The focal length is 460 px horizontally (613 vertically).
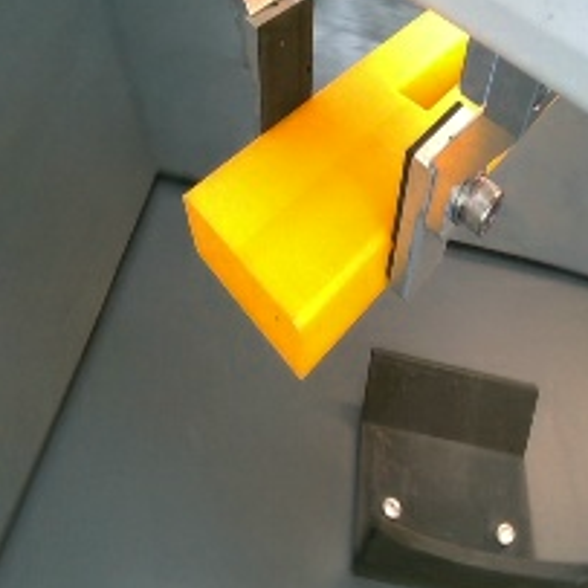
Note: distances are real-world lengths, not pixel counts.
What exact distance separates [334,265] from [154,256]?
0.291m

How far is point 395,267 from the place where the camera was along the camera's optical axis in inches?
5.05

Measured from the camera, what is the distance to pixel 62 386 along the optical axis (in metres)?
0.314

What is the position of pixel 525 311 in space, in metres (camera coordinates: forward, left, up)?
(0.387, -0.203, -0.011)

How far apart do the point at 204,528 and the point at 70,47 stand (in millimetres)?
297

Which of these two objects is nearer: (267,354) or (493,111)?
(493,111)

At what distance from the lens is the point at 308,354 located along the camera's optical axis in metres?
0.123

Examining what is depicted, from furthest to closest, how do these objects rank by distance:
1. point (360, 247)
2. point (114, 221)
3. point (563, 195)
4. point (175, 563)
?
point (563, 195) → point (114, 221) → point (175, 563) → point (360, 247)

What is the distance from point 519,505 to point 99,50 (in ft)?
1.389

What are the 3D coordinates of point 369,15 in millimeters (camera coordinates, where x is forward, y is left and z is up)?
(393, -66, 183)

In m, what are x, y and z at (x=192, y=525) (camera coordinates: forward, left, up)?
(0.289, 0.064, -0.110)

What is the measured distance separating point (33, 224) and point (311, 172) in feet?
0.838

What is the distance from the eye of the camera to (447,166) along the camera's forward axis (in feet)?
0.350

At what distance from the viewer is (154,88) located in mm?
412

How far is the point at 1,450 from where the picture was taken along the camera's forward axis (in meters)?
0.279

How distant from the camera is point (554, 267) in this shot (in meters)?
0.406

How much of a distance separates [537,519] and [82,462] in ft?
1.013

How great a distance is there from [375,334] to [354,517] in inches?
4.41

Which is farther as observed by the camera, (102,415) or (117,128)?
(117,128)

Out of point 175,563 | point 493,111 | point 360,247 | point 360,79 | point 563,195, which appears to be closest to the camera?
point 493,111

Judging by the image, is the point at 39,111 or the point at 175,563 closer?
the point at 175,563

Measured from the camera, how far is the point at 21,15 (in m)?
0.339

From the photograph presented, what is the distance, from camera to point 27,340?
0.989 ft
